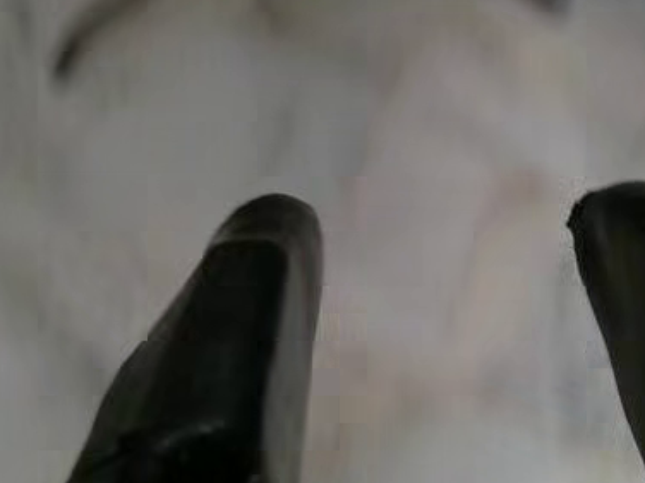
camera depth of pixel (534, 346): 693 millimeters.
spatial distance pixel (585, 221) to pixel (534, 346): 627 millimeters.
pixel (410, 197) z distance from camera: 787 millimeters.
